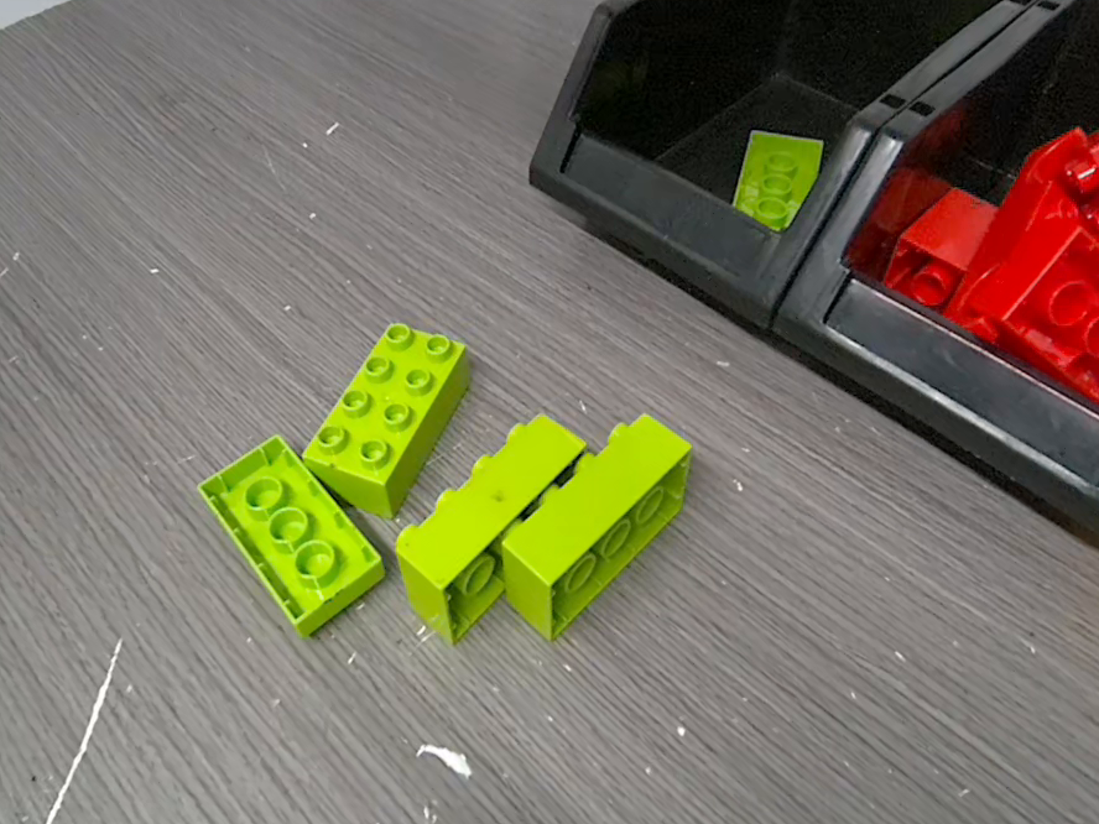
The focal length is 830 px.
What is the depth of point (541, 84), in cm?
44.6
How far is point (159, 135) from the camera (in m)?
0.436
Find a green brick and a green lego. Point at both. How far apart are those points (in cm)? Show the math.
Green brick: pixel (302, 542), depth ≈ 26.6 cm
Green lego: pixel (385, 423), depth ≈ 28.2 cm
Gap across the image ≈ 4.3 cm
Depth gap = 28.2 - 26.6 = 1.6 cm
Distance = √(gap across the image² + depth gap²) = √(4.3² + 1.6²) = 4.6 cm
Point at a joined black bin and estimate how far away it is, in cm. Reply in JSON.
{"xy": [790, 32], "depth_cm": 41.4}
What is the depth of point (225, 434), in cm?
30.9
